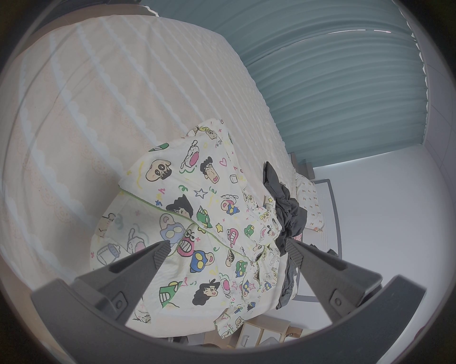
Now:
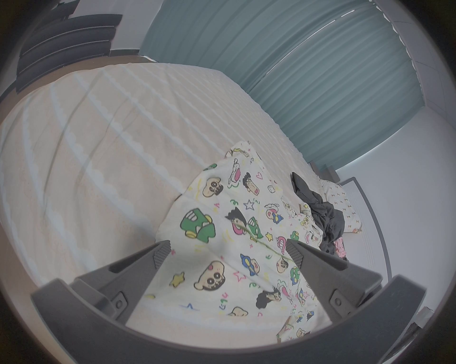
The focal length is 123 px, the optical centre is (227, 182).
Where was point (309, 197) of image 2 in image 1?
[277, 190]
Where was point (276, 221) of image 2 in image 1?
[231, 213]
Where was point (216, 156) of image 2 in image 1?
[176, 133]
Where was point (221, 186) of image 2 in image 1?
[169, 170]
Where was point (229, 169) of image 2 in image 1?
[183, 152]
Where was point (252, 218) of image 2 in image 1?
[201, 208]
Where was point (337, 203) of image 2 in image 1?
[305, 200]
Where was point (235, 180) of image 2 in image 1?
[190, 165]
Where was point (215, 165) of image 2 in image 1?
[166, 145]
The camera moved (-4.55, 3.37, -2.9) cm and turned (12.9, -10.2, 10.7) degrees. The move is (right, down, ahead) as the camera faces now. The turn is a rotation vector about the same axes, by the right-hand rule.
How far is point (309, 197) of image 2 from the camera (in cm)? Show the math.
Same point in image 1: (277, 190)
Lens distortion: too large to triangulate
Depth by eye ≈ 51.1 cm
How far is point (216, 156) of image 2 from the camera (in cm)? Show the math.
Same point in image 1: (176, 133)
Lens distortion: too large to triangulate
Depth by eye ≈ 28.1 cm
